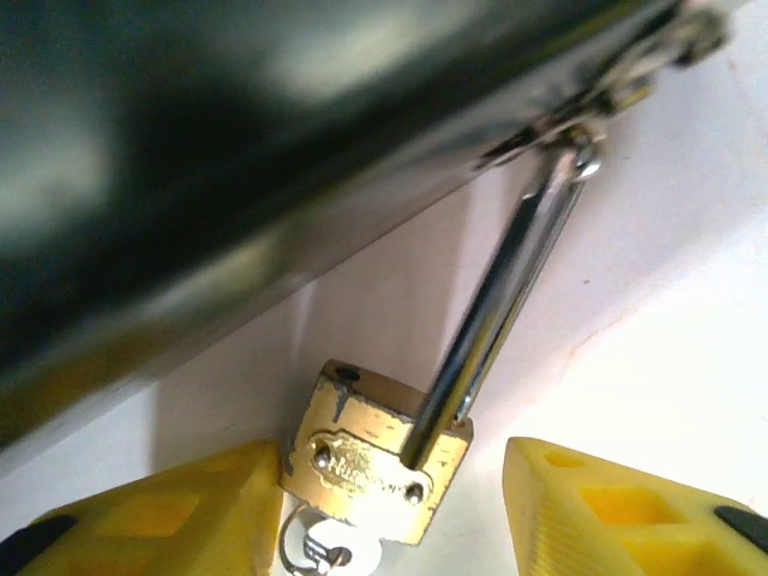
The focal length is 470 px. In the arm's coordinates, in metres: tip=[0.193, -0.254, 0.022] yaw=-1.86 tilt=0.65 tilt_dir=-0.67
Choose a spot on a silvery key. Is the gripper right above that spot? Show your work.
Silvery key: pixel (322, 553)
Spot straight below the gripper: (392, 462)
Gap right in the image ≈ -0.013 m
Gap up in the image ≈ -0.017 m
Image right, in the arm's axes = (cos(yaw), sin(yaw)) = (cos(-1.86), sin(-1.86)) = (-0.285, -0.958)
Image up, in the arm's axes = (-sin(yaw), cos(yaw)) = (0.958, -0.285)
Move = gap right · image right + gap up · image up = -0.013 · (-0.285, -0.958) + (-0.017) · (0.958, -0.285) = (-0.013, 0.017) m
Goal = tip + move = (0.193, -0.254) + (-0.013, 0.017) = (0.180, -0.237) m
Length of the move = √((-0.013)² + 0.017²) = 0.021 m
Lined up (within 0.02 m)? 0.021 ≥ 0.02, so no
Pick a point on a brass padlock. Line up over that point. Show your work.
Brass padlock: pixel (366, 461)
Spot straight below the gripper: (392, 462)
Gap right in the image ≈ -0.007 m
Gap up in the image ≈ 0.003 m
Image right, in the arm's axes = (cos(yaw), sin(yaw)) = (cos(-1.86), sin(-1.86)) = (-0.285, -0.958)
Image up, in the arm's axes = (-sin(yaw), cos(yaw)) = (0.958, -0.285)
Move = gap right · image right + gap up · image up = -0.007 · (-0.285, -0.958) + 0.003 · (0.958, -0.285) = (0.005, 0.006) m
Goal = tip + move = (0.193, -0.254) + (0.005, 0.006) = (0.198, -0.248) m
Length of the move = √(0.005² + 0.006²) = 0.008 m
Already lined up (within 0.02 m)? 0.008 < 0.02, so yes
